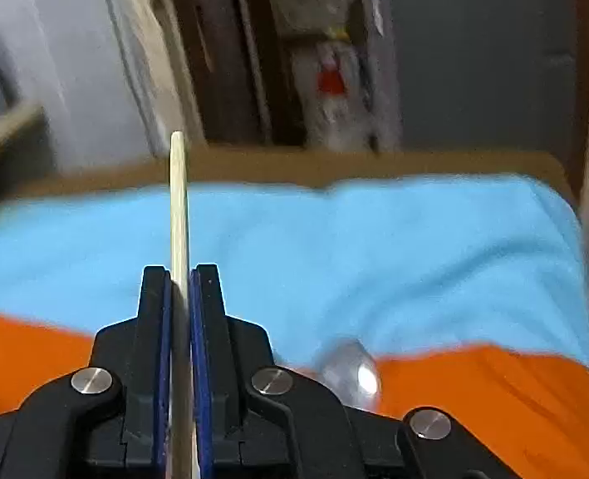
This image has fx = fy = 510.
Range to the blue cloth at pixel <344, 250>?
~34.3 cm

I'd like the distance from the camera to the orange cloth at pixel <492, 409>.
~24.6 cm

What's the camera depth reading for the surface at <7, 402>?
~26.7 cm

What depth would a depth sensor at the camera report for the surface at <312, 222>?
~36.6 cm

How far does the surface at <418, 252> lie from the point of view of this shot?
~33.0 cm

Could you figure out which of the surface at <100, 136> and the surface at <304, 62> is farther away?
the surface at <304, 62>

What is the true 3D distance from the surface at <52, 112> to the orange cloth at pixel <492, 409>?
~79.5 cm

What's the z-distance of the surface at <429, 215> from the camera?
~34.8 cm

